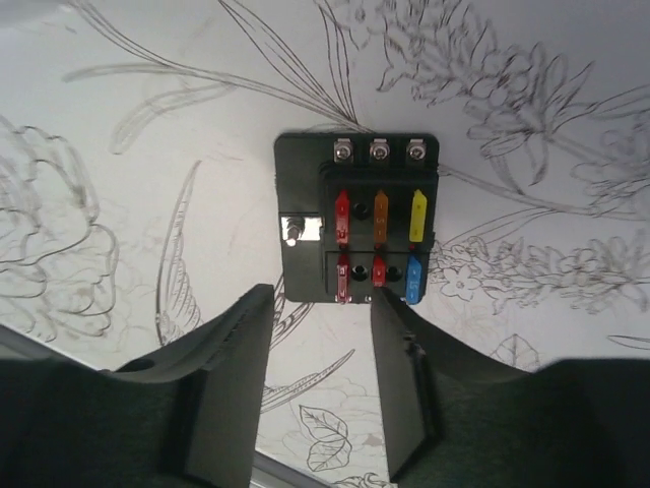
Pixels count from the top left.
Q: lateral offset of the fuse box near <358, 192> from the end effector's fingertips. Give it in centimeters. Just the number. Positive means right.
1.8

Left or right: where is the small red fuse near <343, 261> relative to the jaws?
right

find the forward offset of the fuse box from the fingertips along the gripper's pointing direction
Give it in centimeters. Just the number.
3.9

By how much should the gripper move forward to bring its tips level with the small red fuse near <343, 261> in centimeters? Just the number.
2.5

